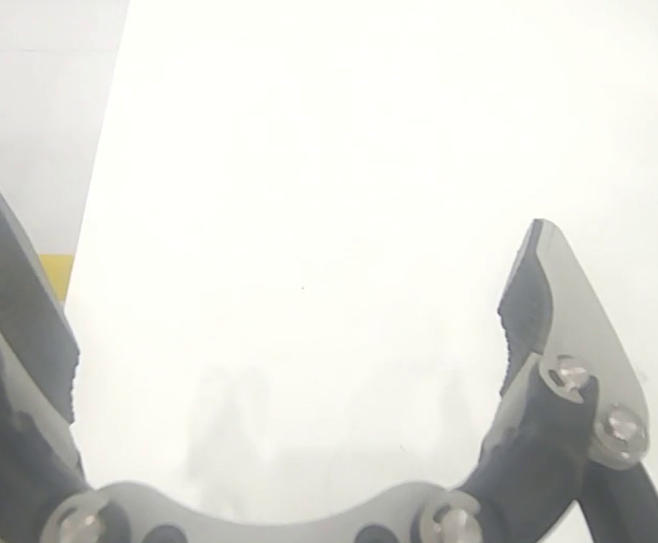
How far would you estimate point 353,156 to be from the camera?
0.322 meters

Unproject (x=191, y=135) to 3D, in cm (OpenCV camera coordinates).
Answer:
(-8.9, -8.8, 31.5)

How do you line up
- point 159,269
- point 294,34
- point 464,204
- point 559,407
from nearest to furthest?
point 559,407
point 159,269
point 464,204
point 294,34

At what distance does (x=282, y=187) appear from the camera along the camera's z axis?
30.5 centimetres

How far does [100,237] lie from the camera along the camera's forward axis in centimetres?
27.7

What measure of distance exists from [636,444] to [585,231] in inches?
10.04

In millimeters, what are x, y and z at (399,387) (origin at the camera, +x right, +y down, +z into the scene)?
(34, 56, 261)

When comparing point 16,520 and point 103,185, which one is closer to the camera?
point 16,520

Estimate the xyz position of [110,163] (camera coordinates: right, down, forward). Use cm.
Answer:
(-13.7, -6.6, 29.9)

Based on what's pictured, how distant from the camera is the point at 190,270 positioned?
0.901 feet

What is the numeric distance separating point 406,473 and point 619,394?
0.166 metres

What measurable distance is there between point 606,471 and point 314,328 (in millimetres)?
187

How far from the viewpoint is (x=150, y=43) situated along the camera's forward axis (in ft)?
1.140

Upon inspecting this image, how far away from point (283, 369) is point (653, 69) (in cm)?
36.7

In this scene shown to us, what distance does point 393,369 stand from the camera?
26.4 cm

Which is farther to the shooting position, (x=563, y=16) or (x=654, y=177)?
(x=563, y=16)

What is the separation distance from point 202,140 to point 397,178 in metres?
0.127

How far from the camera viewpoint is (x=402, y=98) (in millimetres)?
348

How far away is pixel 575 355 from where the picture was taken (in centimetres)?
9.7

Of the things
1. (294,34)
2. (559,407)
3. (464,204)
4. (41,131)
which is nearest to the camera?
(559,407)

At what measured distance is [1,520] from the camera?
0.064 m

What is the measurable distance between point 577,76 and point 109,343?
1.217ft

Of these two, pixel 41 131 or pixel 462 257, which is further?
pixel 41 131
